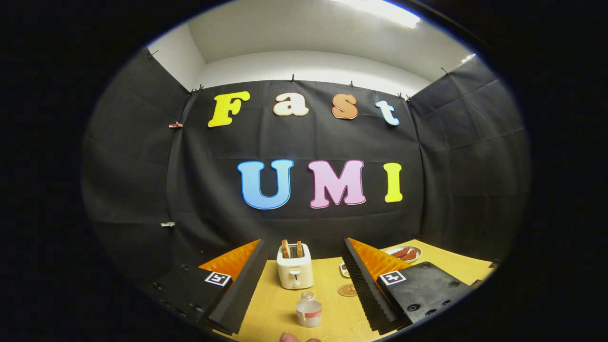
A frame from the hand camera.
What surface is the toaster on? A light wooden table
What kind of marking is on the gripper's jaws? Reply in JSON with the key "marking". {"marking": "black and white square tags"}
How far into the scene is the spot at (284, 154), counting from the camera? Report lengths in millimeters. About 848 mm.
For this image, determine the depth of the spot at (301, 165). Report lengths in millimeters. About 853 mm.
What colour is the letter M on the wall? The letter M is pink.
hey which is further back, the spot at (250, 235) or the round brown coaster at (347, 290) The spot at (250, 235).
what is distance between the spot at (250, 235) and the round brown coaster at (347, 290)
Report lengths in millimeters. About 571 mm.
